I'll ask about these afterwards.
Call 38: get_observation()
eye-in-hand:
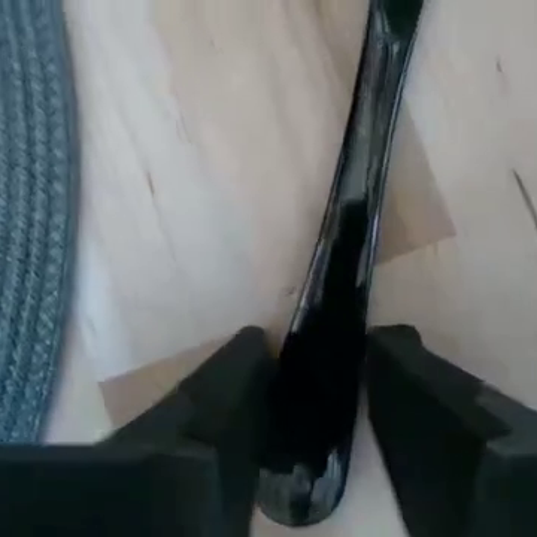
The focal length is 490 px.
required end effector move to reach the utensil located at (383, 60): right by 1.1 cm / up by 6.1 cm / forward by 0.3 cm
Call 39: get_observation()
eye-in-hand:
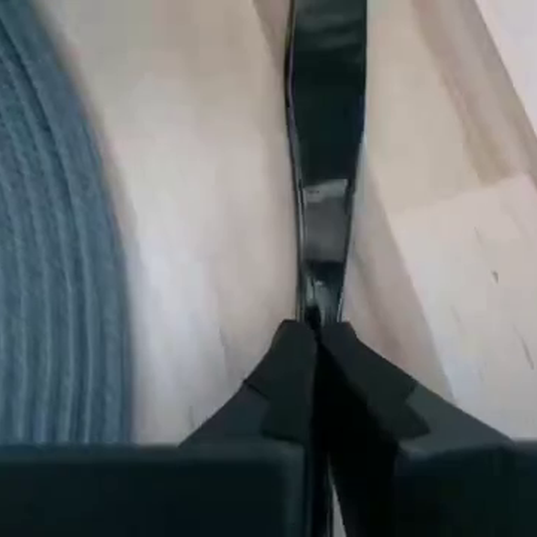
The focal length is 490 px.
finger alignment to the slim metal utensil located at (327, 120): right by 0.3 cm / up by 4.9 cm
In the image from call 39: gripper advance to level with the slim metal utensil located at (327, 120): 2.2 cm
